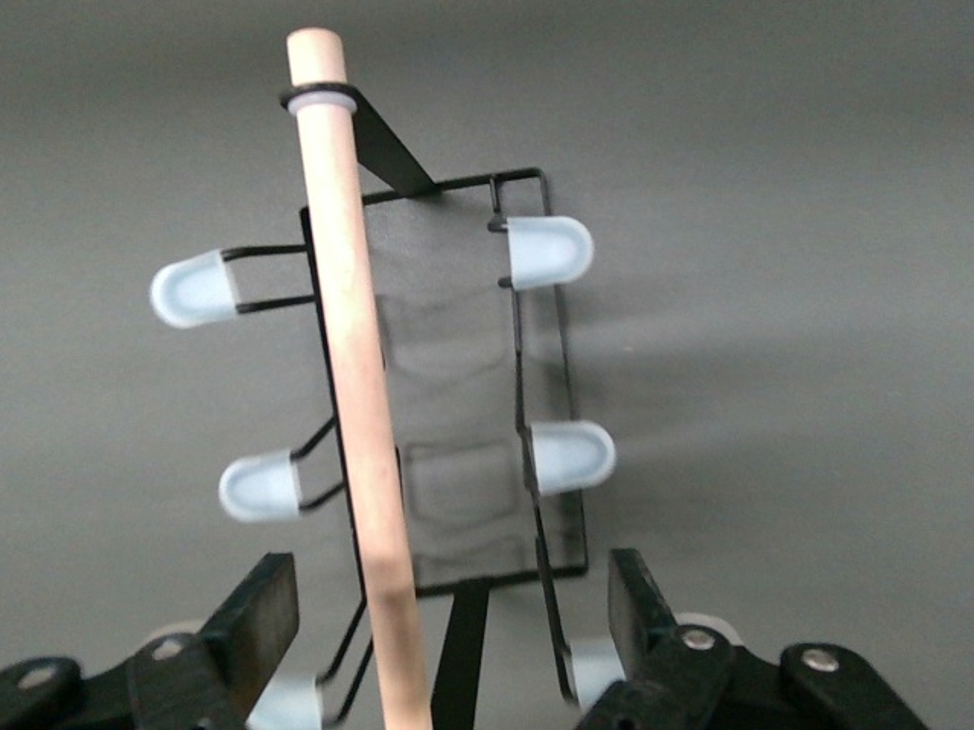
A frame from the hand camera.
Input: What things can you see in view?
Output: I can see a wooden rod, a black wire rack with pale translucent tips, a grey surface and my black gripper jaws.
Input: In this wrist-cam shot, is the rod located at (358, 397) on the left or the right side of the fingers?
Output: left
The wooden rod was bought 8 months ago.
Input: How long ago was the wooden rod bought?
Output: 8 months ago
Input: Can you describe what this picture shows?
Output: A black wire rack with rounded, pale translucent tips on its prongs is set against a plain grey surface, with a light wooden rod running through a ring at its top.
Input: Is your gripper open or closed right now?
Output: My gripper is open, with a wide gap between its two jaws.
